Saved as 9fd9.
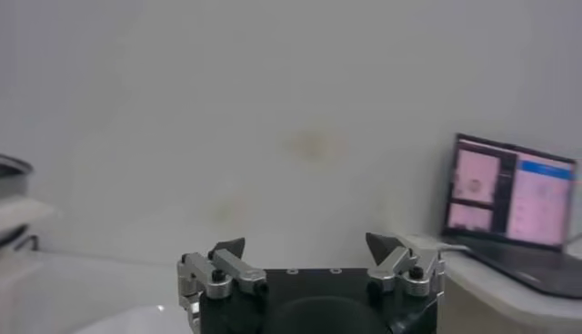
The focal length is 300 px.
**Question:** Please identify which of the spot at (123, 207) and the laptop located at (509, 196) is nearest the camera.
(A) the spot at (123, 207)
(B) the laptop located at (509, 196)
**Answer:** (A)

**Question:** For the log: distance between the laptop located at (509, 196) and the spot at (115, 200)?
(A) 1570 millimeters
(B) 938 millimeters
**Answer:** (B)

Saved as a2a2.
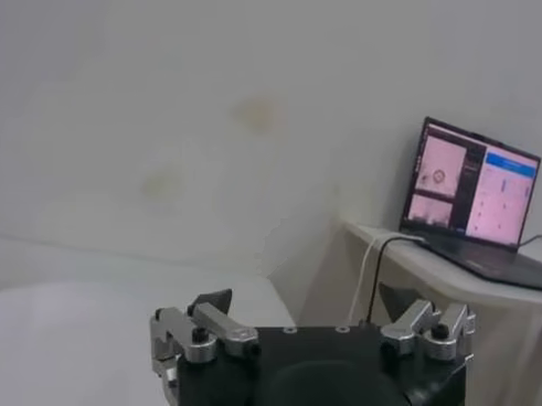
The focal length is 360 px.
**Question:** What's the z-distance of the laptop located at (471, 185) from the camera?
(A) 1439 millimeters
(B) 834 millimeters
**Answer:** (B)

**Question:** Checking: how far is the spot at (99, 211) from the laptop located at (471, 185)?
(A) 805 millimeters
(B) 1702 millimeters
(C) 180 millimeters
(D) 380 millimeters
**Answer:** (A)

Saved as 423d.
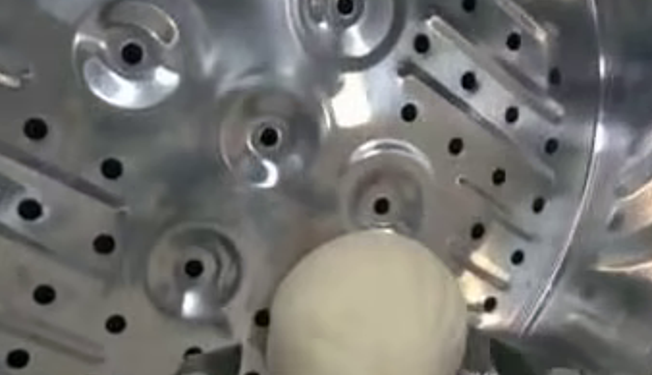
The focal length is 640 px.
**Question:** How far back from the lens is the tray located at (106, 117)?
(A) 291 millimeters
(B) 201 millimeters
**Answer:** (B)

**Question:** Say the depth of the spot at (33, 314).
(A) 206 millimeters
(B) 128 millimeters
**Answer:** (A)

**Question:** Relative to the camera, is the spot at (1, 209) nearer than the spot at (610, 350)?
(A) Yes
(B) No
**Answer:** (A)

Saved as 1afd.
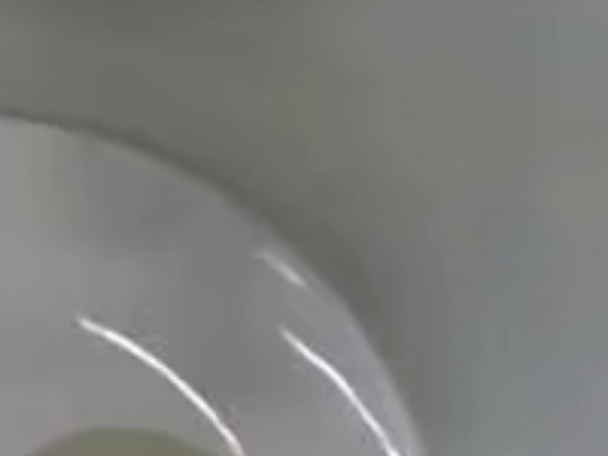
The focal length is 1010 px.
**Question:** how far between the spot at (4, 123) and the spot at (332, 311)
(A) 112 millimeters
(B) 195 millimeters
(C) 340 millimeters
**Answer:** (A)

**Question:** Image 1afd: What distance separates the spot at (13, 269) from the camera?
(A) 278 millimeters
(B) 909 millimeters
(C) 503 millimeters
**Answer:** (A)

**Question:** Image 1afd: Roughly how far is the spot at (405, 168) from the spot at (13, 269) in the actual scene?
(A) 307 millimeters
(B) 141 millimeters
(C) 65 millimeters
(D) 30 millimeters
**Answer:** (B)

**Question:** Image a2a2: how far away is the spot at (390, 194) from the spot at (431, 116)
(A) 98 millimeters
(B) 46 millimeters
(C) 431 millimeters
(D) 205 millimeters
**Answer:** (D)

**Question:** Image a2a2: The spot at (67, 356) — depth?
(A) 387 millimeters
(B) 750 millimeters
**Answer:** (A)

